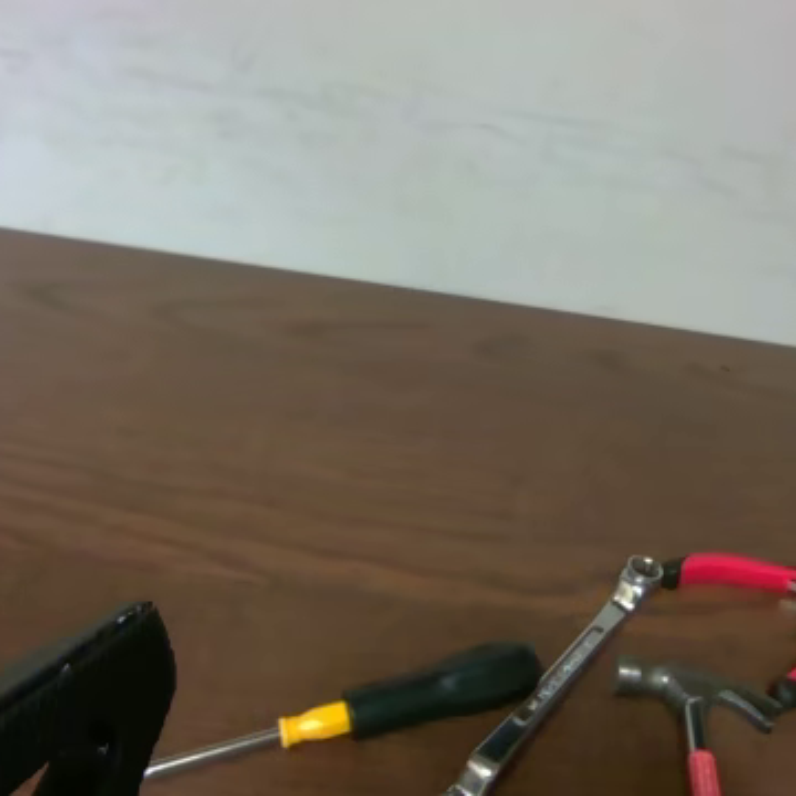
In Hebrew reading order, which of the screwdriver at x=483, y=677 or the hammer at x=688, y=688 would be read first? The hammer
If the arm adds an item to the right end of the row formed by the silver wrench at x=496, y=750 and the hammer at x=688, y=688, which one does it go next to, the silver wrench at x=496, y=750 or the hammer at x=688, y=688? The hammer
